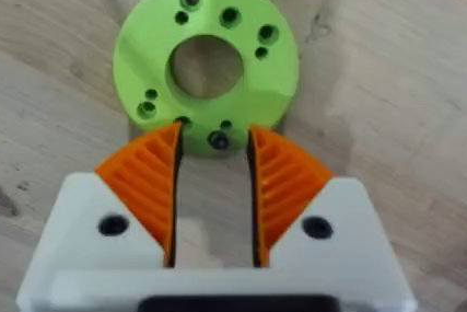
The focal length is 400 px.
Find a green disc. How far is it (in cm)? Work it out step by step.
Location: (205, 3)
Edge pixels: (125, 21), (287, 104)
Span in pixels = √((287 - 125)² + (104 - 21)²) = 182 px
Actual span ≈ 8.5 cm
Distance from the camera = focal length × actual span / span in pixels = 400 × 8.5 / 182 = 18.7 cm
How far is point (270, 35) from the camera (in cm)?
18.5
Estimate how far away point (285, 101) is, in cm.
19.1
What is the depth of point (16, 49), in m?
0.21
